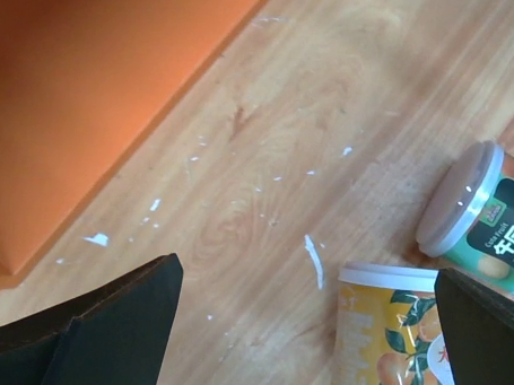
Query: Which way, and how far, should the hand shift sideways to be centered on the can @ (x=393, y=383)?
(a) right: 40 mm
(b) left: 40 mm
Result: (a)
